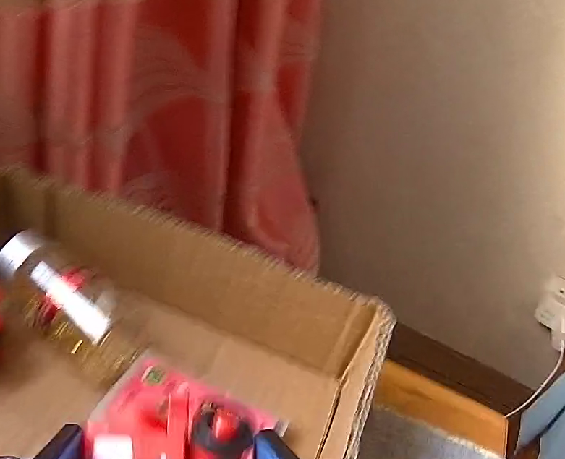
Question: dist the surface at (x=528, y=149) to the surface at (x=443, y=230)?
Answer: Around 23.5 centimeters, point to point.

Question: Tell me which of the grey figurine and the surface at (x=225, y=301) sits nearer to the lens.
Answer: No grey figurine in view, so I can't say.

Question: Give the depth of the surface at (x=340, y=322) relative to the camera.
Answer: Maybe 29.6 centimeters.

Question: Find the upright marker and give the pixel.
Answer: I don't see any upright marker in this image.

